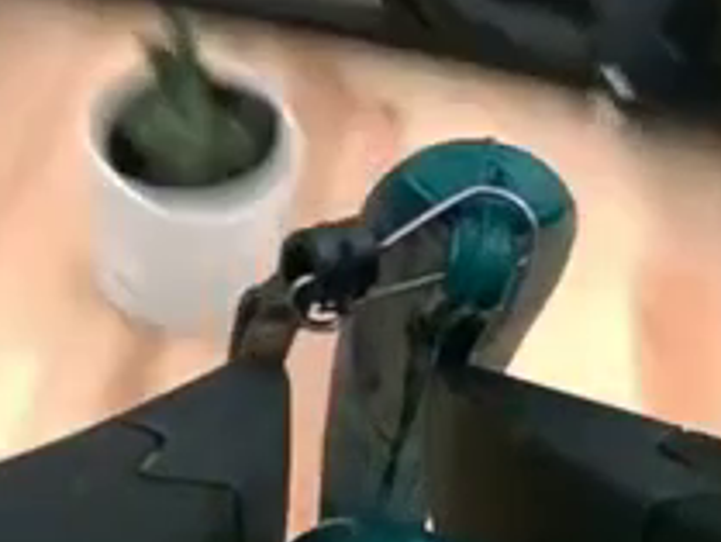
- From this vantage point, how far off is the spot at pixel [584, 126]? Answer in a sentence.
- That's 20.8 inches.
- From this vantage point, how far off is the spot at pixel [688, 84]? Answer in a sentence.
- That's 20.7 inches.
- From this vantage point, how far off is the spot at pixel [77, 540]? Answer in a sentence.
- That's 2.1 inches.
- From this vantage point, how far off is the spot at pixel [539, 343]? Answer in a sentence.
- That's 17.6 inches.
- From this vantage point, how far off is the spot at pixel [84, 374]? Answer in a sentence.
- That's 16.0 inches.
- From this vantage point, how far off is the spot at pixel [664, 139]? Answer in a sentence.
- That's 20.9 inches.
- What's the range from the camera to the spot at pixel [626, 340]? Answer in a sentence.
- The camera is 17.9 inches from the spot at pixel [626, 340].
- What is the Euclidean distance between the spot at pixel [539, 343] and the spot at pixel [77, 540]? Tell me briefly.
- Just about 15.8 inches.
